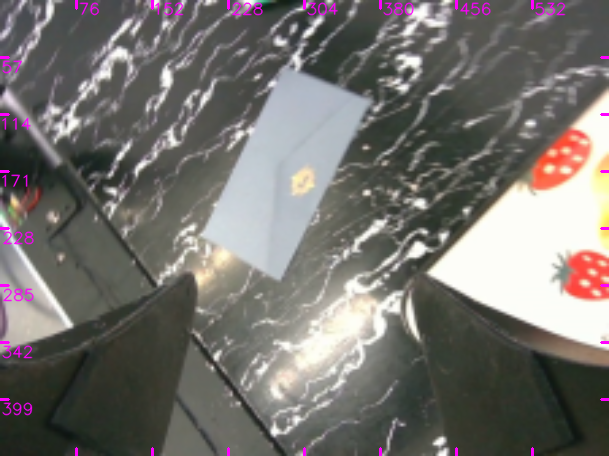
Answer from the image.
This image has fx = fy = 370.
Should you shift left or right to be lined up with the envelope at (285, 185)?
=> Left
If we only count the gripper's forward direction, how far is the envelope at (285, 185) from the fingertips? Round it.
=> 23 cm
